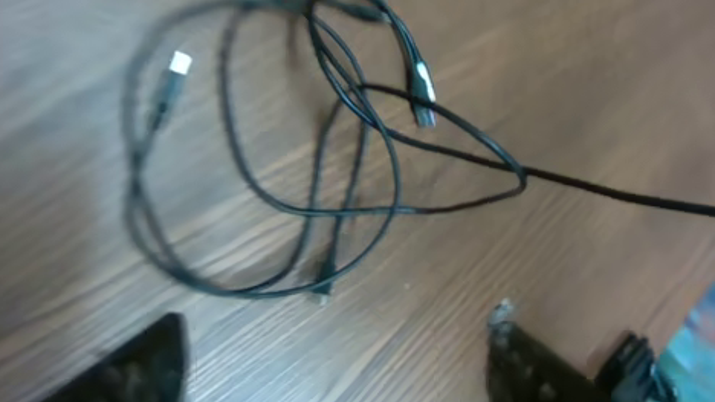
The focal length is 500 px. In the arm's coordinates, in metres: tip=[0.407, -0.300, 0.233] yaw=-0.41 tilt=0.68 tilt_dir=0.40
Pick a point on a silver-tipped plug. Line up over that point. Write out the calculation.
Silver-tipped plug: at (177, 61)
Going straight down, the gripper lands at: (151, 222)
Error right in the image: about 0.014 m
Error up in the image: about 0.101 m
Image right, in the arm's axes = (cos(yaw), sin(yaw)) = (cos(-0.41), sin(-0.41)) = (0.917, -0.399)
Image up, in the arm's axes = (-sin(yaw), cos(yaw)) = (0.399, 0.917)
Move = error right * image right + error up * image up = 0.014 * (0.917, -0.399) + 0.101 * (0.399, 0.917) = (0.053, 0.087) m
Goal = tip + move = (0.407, -0.300) + (0.053, 0.087) = (0.460, -0.213) m
Length of the move = sqrt(0.053^2 + 0.087^2) = 0.102 m
Lined up to begin with (within 0.02 m)? 0.102 >= 0.02, so no
